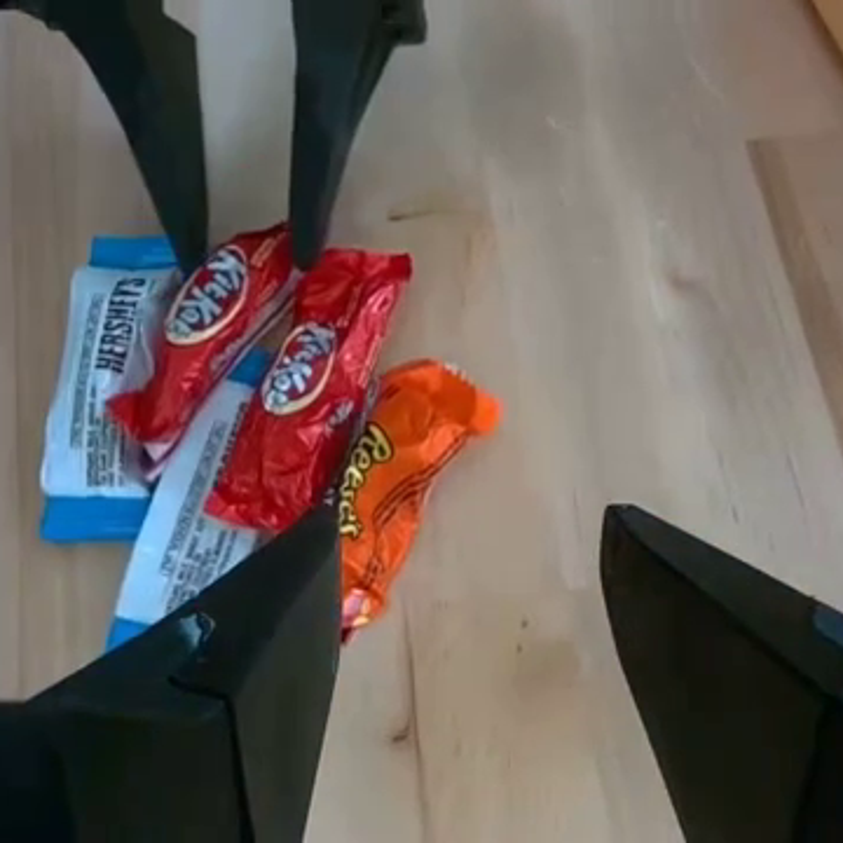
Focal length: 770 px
Q: To swap the places of the red-wrapped candy at (291, 443) and the orange packet at (432, 410), which way in the image must the red-wrapped candy at (291, 443) move, left or right?
A: right
Q: With image x growing to the right, if the target is the orange packet at (432, 410) and the gripper is at the red-wrapped candy at (291, 443), is the error (target x minus gripper x) negative or positive?
A: positive
